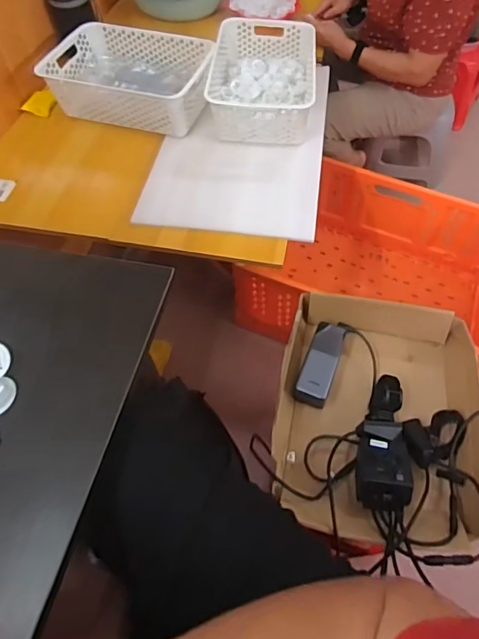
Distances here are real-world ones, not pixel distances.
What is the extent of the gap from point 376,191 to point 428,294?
328 millimetres

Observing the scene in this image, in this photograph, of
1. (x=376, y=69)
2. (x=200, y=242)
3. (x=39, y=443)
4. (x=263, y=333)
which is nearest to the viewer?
(x=39, y=443)

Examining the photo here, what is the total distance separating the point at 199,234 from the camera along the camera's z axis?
2.665 ft

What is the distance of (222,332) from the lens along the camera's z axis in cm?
125.7

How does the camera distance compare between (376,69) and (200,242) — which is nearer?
(200,242)

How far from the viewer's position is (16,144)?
0.938 metres

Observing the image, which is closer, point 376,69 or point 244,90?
point 244,90

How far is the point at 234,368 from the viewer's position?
4.202 ft

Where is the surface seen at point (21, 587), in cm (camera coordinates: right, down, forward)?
(-15.6, 18.6, 44.9)

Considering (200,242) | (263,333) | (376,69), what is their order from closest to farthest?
(200,242), (376,69), (263,333)

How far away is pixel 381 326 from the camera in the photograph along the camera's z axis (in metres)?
0.878

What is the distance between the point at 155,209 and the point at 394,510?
597 mm

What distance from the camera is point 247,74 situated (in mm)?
922

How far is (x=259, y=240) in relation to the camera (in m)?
0.807

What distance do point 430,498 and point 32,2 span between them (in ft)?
3.782

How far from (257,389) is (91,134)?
2.429ft

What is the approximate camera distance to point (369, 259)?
133.8cm

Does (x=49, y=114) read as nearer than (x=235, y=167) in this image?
No

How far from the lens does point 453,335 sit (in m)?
0.830

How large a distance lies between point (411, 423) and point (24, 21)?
1.043 metres

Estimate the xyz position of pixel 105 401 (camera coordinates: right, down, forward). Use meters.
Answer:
(-0.116, 0.062, 0.482)

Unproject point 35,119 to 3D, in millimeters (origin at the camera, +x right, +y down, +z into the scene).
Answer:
(-417, -421, 967)

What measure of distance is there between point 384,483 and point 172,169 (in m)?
0.633
